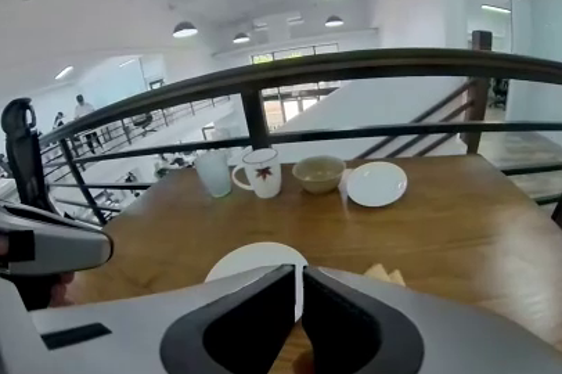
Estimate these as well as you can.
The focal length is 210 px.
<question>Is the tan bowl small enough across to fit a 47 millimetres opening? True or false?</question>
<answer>false</answer>
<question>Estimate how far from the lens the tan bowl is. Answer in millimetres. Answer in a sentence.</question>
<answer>Measured from the camera, the tan bowl is 493 millimetres away.</answer>
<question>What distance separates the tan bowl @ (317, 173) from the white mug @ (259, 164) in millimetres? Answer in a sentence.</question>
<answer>In the real scene, the tan bowl @ (317, 173) and the white mug @ (259, 164) are separated by 147 millimetres, point to point.</answer>
